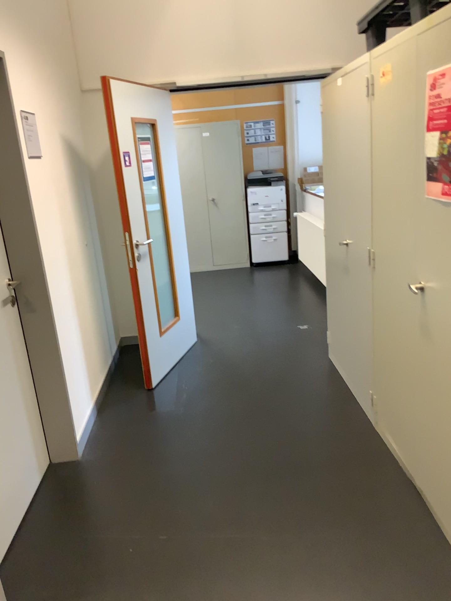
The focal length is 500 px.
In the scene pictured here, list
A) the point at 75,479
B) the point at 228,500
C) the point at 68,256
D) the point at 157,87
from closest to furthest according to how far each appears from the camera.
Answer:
the point at 228,500, the point at 75,479, the point at 68,256, the point at 157,87

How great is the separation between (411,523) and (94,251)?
272cm

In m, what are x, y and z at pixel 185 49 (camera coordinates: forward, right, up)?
(3.71, -0.29, 1.83)

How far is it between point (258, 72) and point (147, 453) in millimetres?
2845

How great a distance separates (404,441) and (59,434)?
5.62ft

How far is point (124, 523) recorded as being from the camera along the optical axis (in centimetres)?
217

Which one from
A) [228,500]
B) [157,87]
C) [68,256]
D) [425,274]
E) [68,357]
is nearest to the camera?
[425,274]

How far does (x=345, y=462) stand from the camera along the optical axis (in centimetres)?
244

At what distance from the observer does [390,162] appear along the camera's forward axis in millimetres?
2096

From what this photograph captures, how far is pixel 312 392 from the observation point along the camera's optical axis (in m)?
3.18

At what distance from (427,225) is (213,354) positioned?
93.1 inches

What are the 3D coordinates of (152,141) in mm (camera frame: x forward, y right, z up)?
(3459, -499, 1064)

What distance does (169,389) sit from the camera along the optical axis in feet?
11.1

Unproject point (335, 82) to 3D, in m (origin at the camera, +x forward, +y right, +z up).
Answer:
(2.67, 0.60, 1.13)

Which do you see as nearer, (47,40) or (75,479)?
(75,479)

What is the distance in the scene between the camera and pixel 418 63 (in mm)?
1722

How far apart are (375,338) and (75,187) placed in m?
2.18

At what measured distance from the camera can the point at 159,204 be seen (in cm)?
367

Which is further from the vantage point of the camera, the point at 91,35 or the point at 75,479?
the point at 91,35

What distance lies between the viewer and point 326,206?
3076 millimetres

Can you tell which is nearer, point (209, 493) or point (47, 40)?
point (209, 493)

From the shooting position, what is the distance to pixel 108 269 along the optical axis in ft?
12.7

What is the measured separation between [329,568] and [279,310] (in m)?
3.19
